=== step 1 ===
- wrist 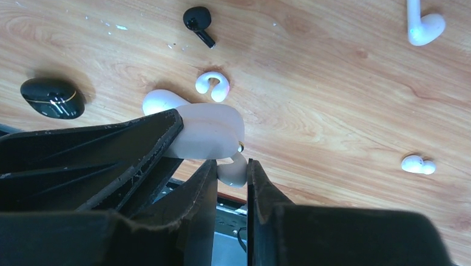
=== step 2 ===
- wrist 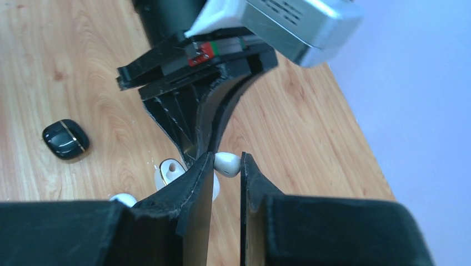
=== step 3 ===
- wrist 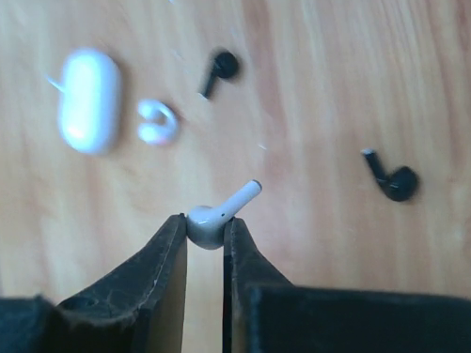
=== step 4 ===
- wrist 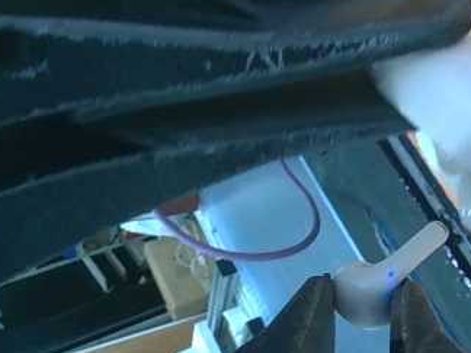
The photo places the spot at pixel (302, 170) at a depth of 64.3 centimeters.
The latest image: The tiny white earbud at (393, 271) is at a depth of 13.8 centimeters.
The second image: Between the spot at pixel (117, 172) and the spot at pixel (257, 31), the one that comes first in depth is the spot at pixel (257, 31).
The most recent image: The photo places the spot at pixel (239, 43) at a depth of 11.5 centimeters.
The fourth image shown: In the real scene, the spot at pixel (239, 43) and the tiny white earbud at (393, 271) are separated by 6.1 centimeters, point to point.
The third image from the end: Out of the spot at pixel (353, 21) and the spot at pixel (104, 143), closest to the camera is the spot at pixel (353, 21).
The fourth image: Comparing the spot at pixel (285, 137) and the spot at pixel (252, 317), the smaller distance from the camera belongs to the spot at pixel (285, 137).
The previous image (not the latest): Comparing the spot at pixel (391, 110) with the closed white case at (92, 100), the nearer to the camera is the spot at pixel (391, 110).
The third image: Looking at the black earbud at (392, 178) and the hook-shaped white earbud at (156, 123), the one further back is the hook-shaped white earbud.
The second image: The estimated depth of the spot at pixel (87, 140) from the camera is 32.7 centimeters.
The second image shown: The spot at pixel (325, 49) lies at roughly 9.8 centimeters from the camera.
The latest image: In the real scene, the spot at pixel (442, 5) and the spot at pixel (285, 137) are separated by 3.9 centimeters, point to point.
